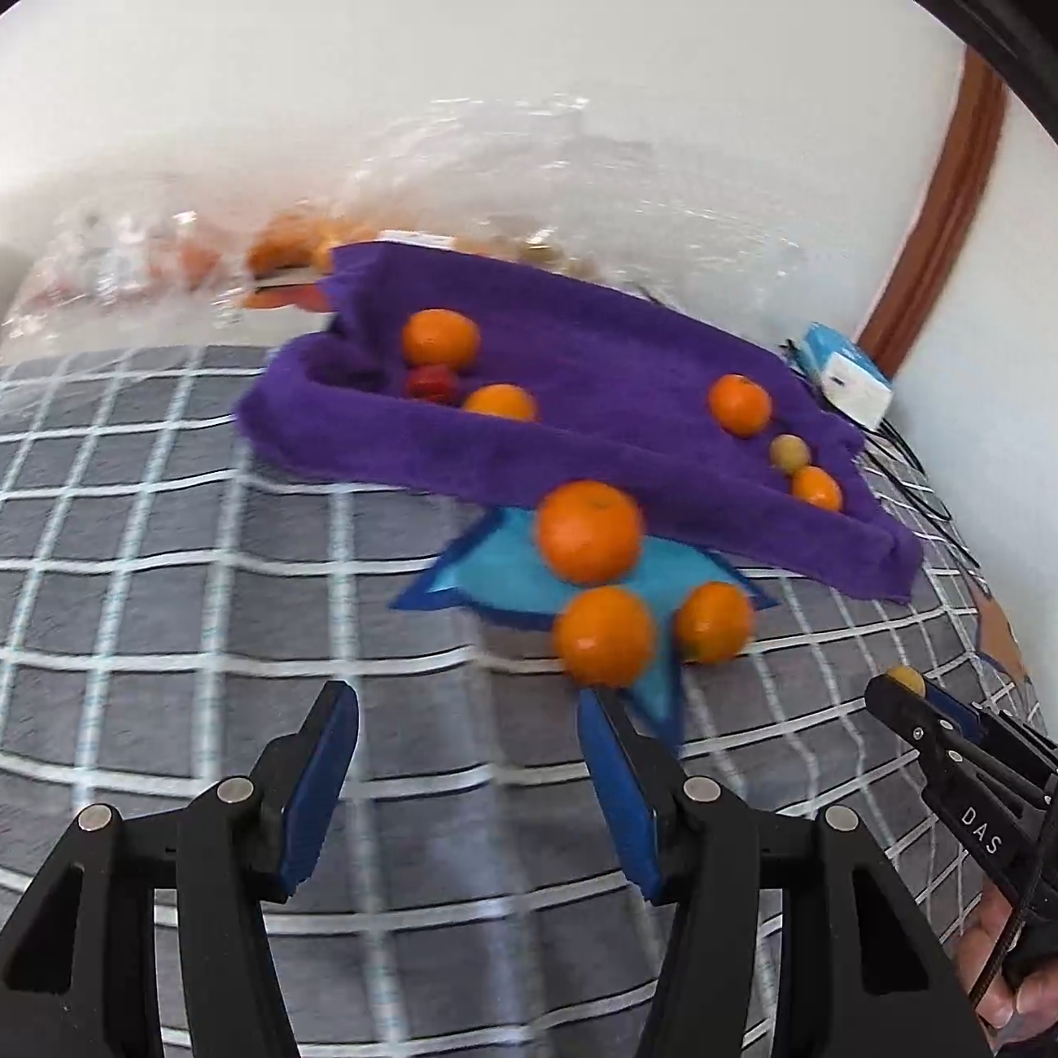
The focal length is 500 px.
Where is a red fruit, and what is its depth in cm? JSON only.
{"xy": [431, 380], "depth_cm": 21.6}
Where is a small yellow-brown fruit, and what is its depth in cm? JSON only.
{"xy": [789, 450], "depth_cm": 26.0}
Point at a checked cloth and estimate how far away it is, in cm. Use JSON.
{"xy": [68, 570], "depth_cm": 14.3}
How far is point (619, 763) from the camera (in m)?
0.084
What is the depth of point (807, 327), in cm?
48.4
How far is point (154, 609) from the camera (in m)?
0.143
